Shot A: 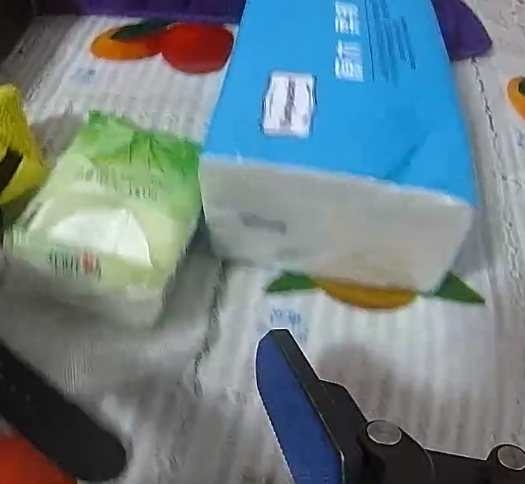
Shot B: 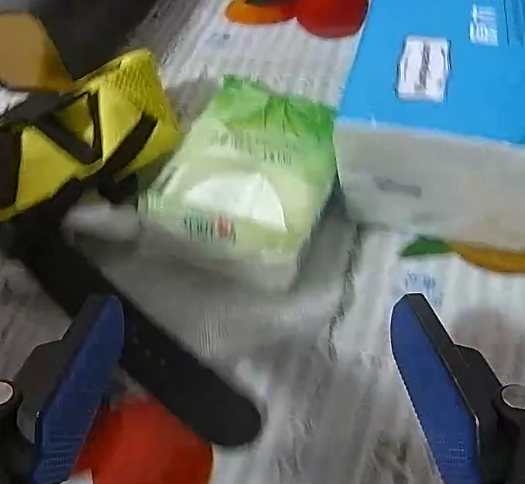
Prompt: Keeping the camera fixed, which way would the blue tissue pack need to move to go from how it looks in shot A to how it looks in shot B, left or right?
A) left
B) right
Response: B

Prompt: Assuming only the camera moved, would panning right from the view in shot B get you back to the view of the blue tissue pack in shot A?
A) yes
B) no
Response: A

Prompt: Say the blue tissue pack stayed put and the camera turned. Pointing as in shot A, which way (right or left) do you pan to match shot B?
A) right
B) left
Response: B

